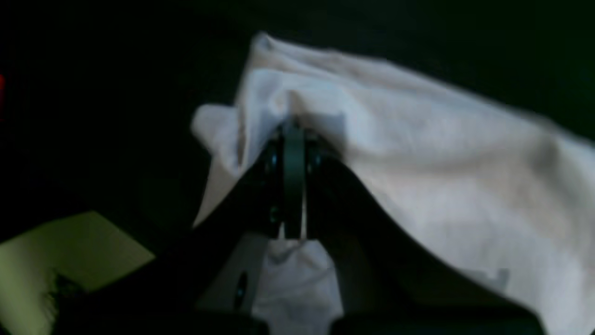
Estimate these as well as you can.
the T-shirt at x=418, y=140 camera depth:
13.3 cm
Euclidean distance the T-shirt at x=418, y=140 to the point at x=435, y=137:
0.8 cm
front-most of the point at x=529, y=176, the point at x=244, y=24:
the point at x=529, y=176
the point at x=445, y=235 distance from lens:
13.9 cm
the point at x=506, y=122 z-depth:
12.4 cm
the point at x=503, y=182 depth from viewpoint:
13.1 cm
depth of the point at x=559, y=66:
12.3 cm
